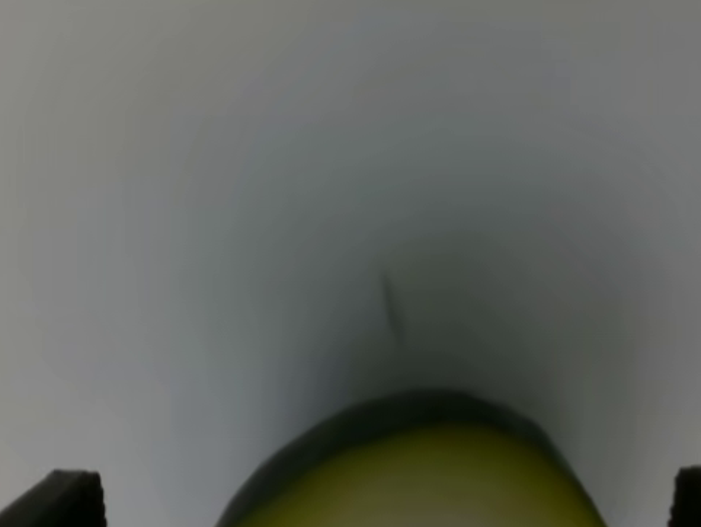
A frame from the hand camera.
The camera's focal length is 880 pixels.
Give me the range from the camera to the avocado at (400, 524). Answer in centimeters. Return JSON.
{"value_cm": 12.1}
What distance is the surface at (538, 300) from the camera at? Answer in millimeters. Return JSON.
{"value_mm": 157}
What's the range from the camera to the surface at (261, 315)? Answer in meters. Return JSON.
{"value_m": 0.164}
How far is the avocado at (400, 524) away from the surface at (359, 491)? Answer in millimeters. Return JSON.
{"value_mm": 7}
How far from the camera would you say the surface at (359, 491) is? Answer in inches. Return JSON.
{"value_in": 4.7}
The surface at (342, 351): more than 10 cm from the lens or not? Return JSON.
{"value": true}
